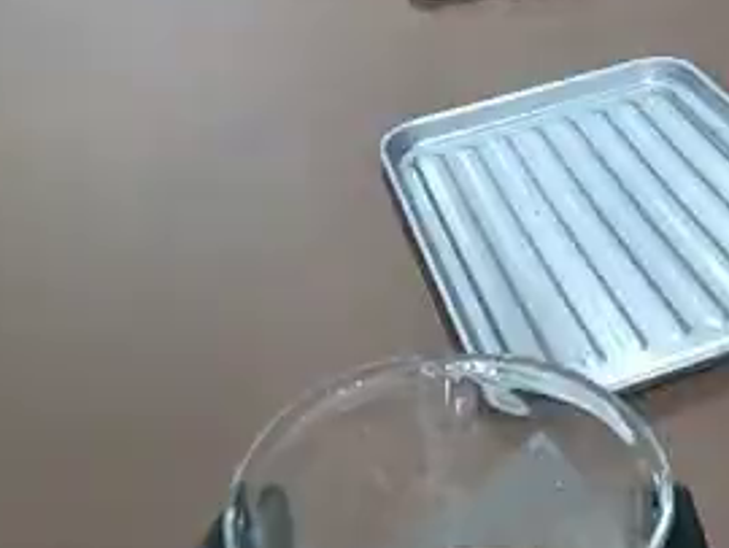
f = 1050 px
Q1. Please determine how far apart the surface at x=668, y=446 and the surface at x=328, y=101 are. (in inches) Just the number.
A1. 14.8

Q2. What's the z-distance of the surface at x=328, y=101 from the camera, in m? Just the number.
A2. 0.698

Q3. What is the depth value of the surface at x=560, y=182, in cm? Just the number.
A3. 55.2

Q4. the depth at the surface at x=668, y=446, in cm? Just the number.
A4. 40.1

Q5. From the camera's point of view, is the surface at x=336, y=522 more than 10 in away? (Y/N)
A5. N

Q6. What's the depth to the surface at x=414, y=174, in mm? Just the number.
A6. 588

